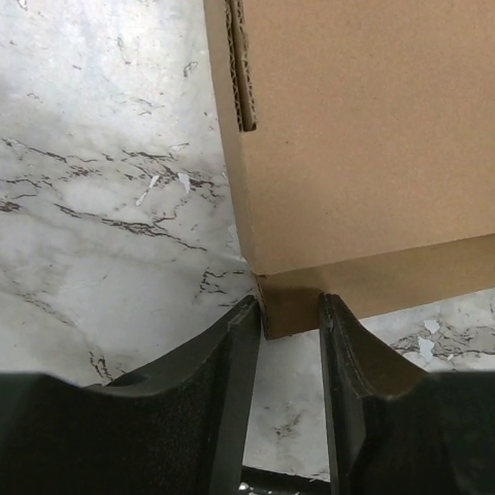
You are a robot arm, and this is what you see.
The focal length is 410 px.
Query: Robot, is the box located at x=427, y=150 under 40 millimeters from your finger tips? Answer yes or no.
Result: No.
